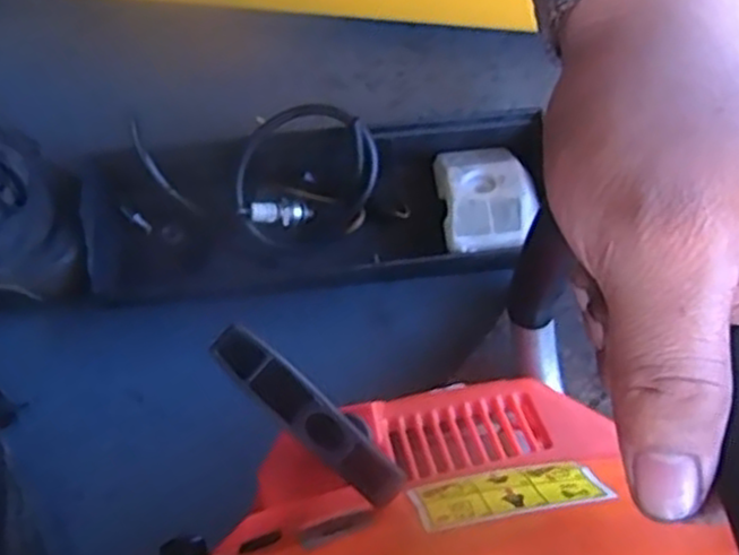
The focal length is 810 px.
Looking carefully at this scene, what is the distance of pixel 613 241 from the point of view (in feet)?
0.54

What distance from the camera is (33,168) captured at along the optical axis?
1.606 feet

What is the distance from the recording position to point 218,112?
55.3 centimetres

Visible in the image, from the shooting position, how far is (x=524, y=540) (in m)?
0.23

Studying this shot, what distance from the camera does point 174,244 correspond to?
51.3cm

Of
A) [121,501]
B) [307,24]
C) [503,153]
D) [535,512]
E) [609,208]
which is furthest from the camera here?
[307,24]

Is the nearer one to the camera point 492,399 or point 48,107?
point 492,399

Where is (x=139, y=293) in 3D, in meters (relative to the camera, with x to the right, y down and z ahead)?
(-0.144, 0.010, 0.510)

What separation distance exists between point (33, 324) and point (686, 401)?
43.5 centimetres

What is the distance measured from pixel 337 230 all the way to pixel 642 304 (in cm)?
35.9

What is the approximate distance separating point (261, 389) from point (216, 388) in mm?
232

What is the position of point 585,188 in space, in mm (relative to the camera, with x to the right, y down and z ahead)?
(46, -19, 173)

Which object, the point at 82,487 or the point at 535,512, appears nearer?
the point at 535,512

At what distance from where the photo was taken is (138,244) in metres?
0.52

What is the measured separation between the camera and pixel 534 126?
1.639ft

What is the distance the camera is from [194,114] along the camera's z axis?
1.795 ft

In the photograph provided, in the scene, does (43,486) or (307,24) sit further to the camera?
(307,24)

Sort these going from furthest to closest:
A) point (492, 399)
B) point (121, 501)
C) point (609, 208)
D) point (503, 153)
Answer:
point (503, 153) → point (121, 501) → point (492, 399) → point (609, 208)

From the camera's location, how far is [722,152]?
6.36 inches

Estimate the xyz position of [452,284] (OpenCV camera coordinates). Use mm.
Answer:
(51, 4, 500)

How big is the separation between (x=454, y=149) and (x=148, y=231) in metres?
0.20

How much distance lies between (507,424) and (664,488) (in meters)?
0.14
